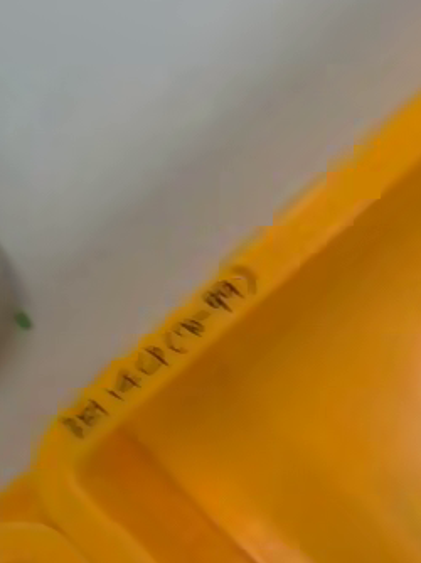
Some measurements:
the spot at pixel <293, 449> depth (from camera): 288mm
the spot at pixel <415, 487> depth (from camera): 291mm
the spot at pixel <59, 511> depth (from camera): 218mm
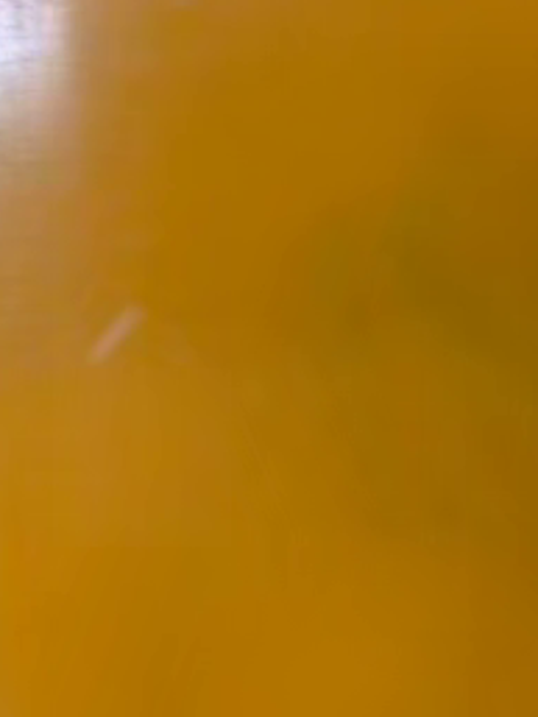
the spot at pixel <9, 207> depth (from camera): 115mm
the spot at pixel <308, 311> depth (from camera): 116mm
the spot at pixel <196, 143> depth (from camera): 114mm
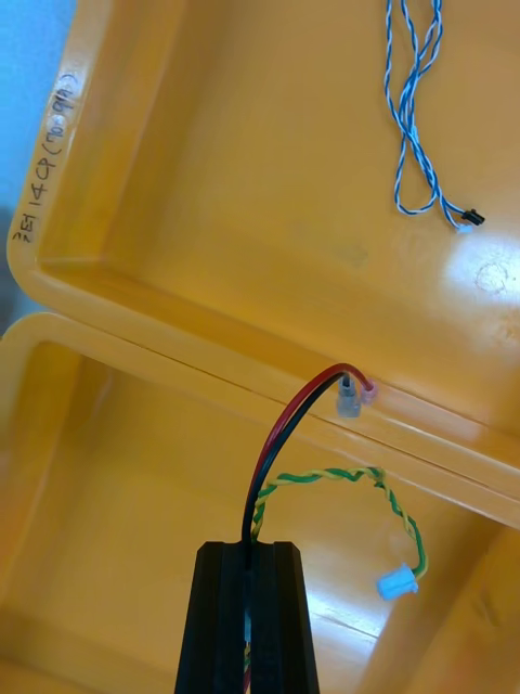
the spot at pixel <133, 620> depth (from camera): 317mm
the spot at pixel <57, 79> depth (from camera): 187mm
the spot at pixel <300, 525> depth (from camera): 296mm
